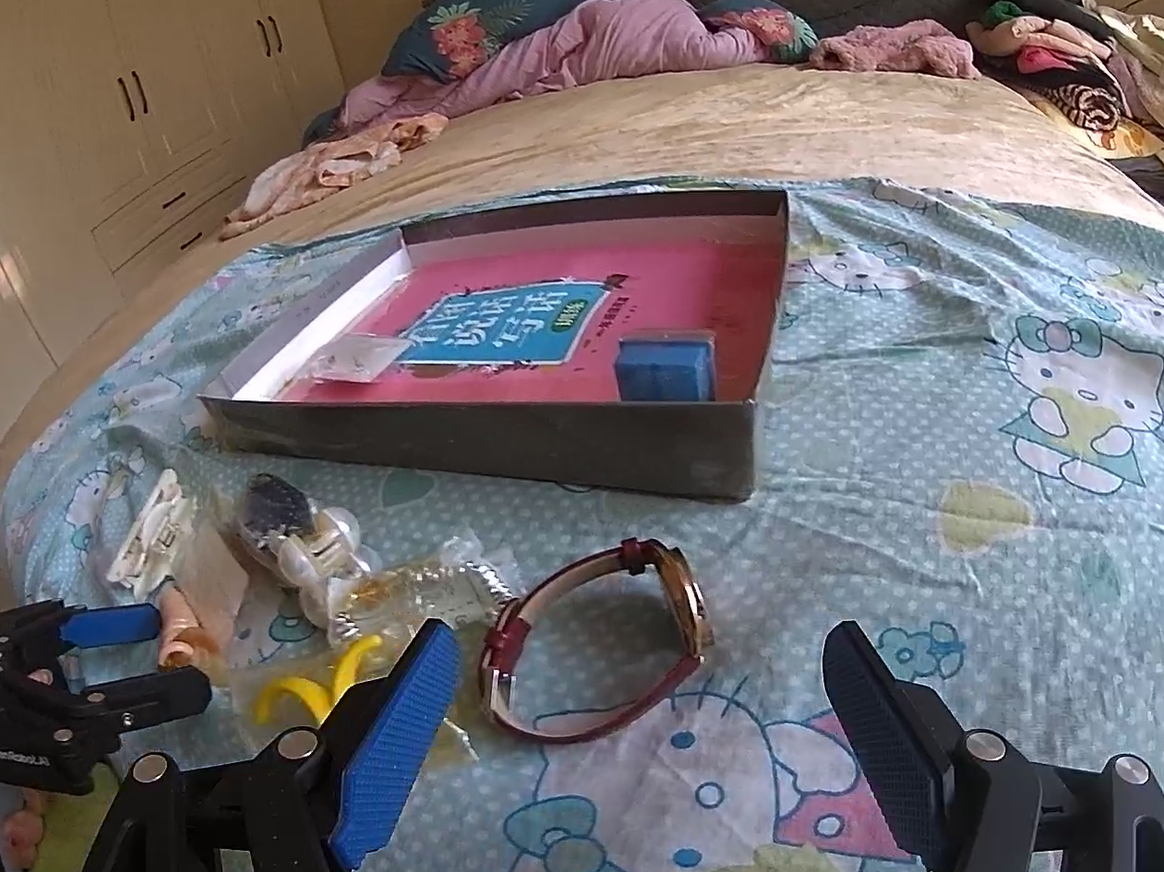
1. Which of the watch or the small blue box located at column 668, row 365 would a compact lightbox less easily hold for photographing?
The watch
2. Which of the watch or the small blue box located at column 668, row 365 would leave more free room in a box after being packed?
The small blue box
